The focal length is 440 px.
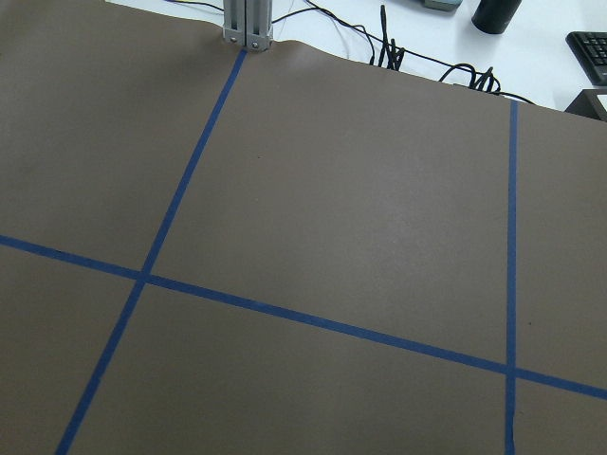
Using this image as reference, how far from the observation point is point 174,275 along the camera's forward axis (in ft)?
1.518

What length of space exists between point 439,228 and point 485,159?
13.5cm

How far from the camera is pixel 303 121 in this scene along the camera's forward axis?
0.582m

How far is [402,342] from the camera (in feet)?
1.481

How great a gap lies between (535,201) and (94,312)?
1.741 feet

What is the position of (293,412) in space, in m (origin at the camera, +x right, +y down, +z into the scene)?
(-0.010, 0.175, 0.409)

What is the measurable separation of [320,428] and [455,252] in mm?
248

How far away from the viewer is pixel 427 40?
2.781 ft

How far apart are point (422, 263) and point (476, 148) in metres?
0.199

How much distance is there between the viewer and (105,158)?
524 mm

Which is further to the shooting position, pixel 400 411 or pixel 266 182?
pixel 266 182

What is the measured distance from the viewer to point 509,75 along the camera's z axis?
82.3 centimetres

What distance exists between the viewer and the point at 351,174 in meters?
0.548

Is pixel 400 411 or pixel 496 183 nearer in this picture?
pixel 400 411

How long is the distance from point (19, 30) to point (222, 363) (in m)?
0.554

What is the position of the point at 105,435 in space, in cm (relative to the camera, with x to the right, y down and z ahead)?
(-17.5, 18.5, 38.5)

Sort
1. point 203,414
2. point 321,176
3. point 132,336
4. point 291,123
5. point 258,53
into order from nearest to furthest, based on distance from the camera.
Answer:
point 203,414 → point 132,336 → point 321,176 → point 291,123 → point 258,53

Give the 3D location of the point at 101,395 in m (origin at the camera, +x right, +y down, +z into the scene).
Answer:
(-0.185, 0.156, 0.400)

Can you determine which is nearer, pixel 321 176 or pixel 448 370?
pixel 448 370

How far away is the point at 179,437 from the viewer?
15.35 inches

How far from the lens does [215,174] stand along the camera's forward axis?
1.736 feet

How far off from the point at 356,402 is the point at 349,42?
65.5 cm

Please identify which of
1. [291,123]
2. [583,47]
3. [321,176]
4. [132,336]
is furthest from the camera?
[583,47]
